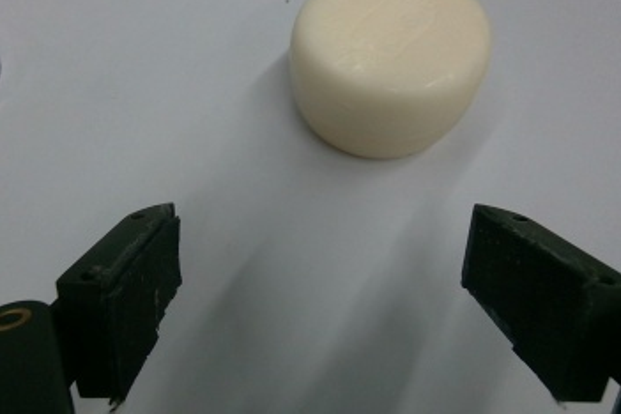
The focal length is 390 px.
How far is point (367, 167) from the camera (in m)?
0.144
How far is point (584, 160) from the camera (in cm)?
14.2
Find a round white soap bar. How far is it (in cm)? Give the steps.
Pixel: (388, 53)
Endpoints: (292, 73), (483, 73)
Apparent size = 483 - 292 = 191 px
Physical size ~ 5.8 cm
Distance = focal length * physical size / apparent size = 390 * 5.8 / 191 = 11.8 cm
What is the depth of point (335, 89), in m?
0.114
